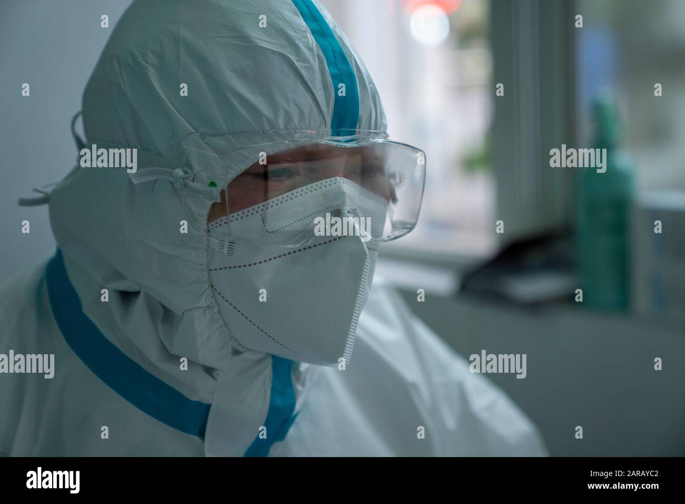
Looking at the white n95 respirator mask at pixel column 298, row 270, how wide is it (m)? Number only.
0.12

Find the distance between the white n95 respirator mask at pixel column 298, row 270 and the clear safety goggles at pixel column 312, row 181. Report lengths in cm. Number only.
6

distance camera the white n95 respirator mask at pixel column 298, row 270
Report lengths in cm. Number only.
63

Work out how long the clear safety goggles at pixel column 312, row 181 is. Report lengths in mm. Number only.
169

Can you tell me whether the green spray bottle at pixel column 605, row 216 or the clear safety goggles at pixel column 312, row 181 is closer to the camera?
clear safety goggles

